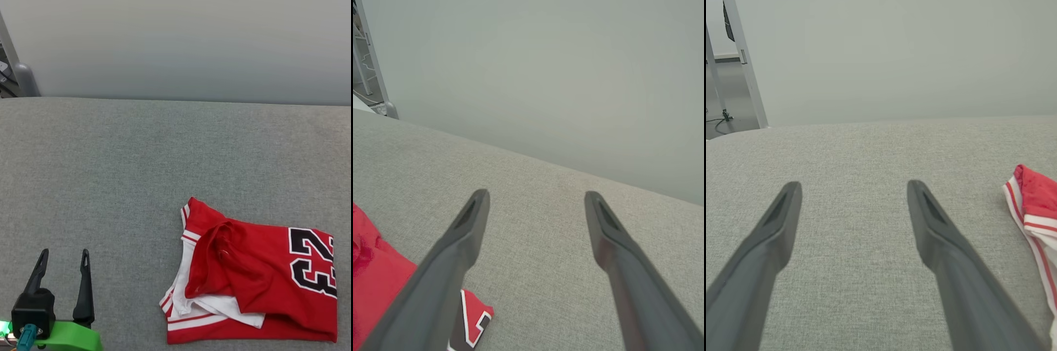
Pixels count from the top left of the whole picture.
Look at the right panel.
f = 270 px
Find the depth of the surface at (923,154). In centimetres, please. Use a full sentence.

Looking through the camera, the surface at (923,154) is about 33 centimetres away.

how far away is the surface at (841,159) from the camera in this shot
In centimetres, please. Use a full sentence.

From the lens, the surface at (841,159) is about 32 centimetres away.

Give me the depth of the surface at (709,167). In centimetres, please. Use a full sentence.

The camera is separated from the surface at (709,167) by 33 centimetres.

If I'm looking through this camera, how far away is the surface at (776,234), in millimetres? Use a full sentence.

In this image, the depth of the surface at (776,234) is roughly 79 millimetres.

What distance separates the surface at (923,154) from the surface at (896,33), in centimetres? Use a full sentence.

The vector from the surface at (923,154) to the surface at (896,33) has a length of 35 centimetres.

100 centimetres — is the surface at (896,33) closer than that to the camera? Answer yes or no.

yes

